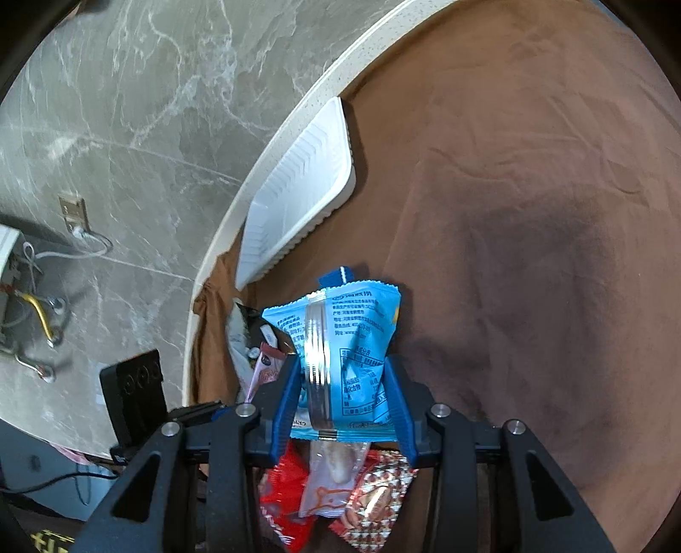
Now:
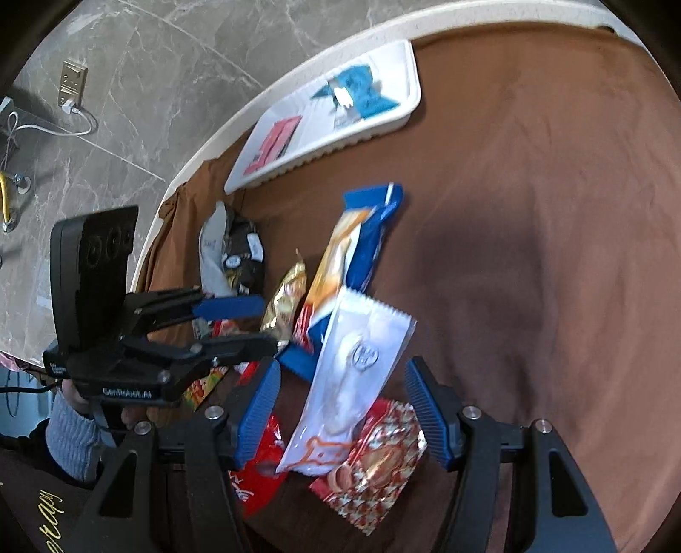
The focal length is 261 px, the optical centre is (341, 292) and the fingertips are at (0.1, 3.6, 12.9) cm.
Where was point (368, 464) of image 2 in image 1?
[367, 503]
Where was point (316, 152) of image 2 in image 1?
[295, 238]
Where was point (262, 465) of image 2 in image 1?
[292, 515]
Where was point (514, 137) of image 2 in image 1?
[439, 167]
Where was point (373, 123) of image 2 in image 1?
[328, 200]
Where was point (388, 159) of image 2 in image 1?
[346, 232]
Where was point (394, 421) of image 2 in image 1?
[384, 466]
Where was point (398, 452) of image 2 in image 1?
[388, 491]
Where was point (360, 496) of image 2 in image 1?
[366, 530]
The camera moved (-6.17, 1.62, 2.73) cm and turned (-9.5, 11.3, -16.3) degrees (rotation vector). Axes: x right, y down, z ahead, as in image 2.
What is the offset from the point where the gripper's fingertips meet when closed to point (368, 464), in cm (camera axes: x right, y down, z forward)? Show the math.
In image 1: (367, 503)
Lens distortion: too large to triangulate
Depth by eye ≈ 11.8 cm
Right of the camera ≈ 1.5 cm
Down from the camera ≈ 9.2 cm
Offset = (right, down, depth) - fingertips = (1.5, 9.2, 11.8) - (0.1, 3.6, 12.9) = (1.4, 5.6, -1.1) cm
Is that point where the fingertips would close? no
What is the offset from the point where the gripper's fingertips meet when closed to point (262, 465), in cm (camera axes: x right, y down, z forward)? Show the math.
In image 1: (292, 515)
Lens distortion: too large to triangulate
Depth by eye ≈ 13.5 cm
Right of the camera ≈ -5.1 cm
Down from the camera ≈ 11.1 cm
Offset = (right, down, depth) - fingertips = (-5.1, 11.1, 13.5) - (0.1, 3.6, 12.9) = (-5.2, 7.5, 0.6) cm
Is that point where the fingertips would close? no
